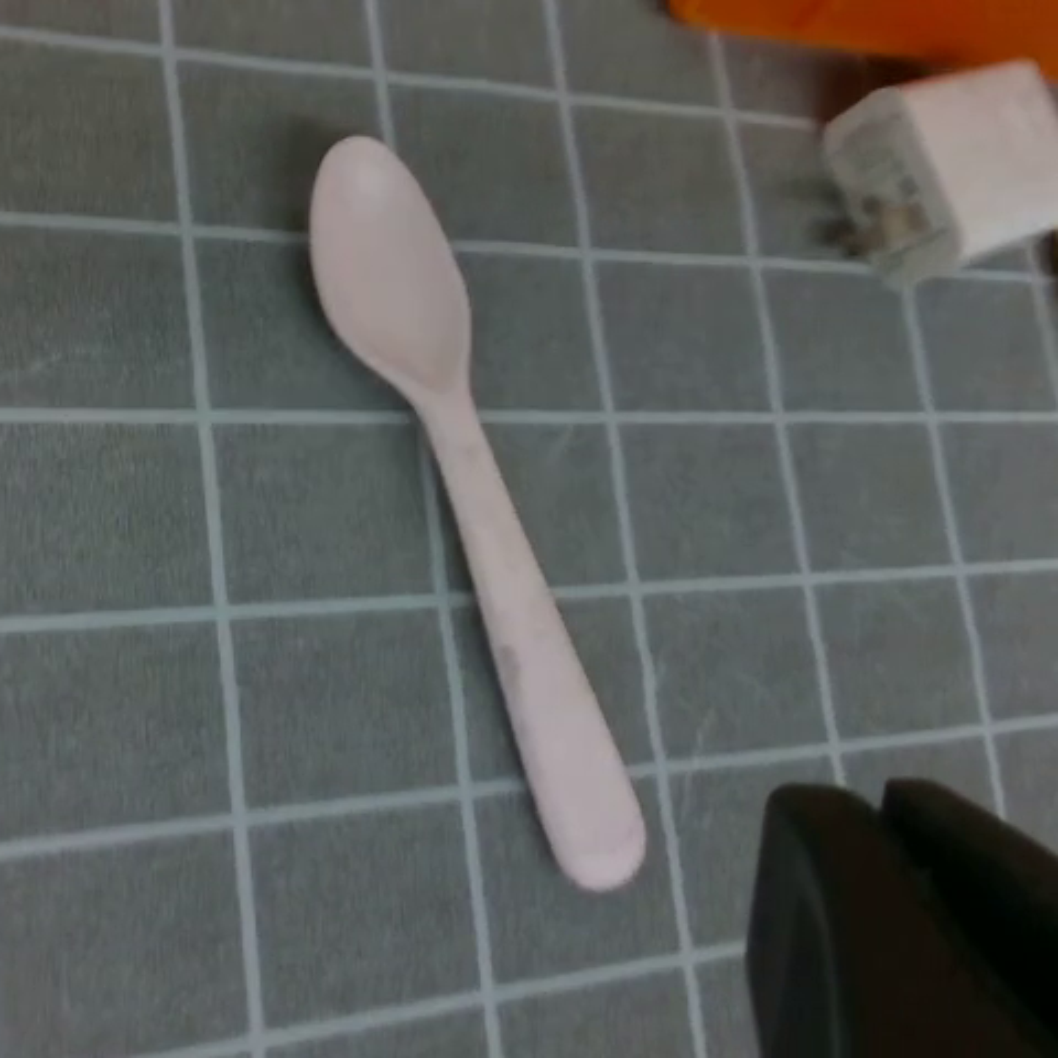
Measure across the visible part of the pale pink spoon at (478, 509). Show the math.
Physical span ≈ 16.9 cm
Edges: (333, 145), (627, 880)
Apparent span = √((627 - 333)² + (880 - 145)²) = 792 px
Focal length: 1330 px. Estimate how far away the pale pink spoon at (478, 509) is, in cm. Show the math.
Distance = focal length × physical span / apparent span = 1330 × 16.9 / 792 = 28.4 cm
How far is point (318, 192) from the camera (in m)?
0.286
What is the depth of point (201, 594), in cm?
26.5
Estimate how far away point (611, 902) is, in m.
0.284
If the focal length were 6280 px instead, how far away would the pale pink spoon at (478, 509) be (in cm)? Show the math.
Distance = focal length × physical span / apparent span = 6280 × 16.9 / 792 = 134.0 cm
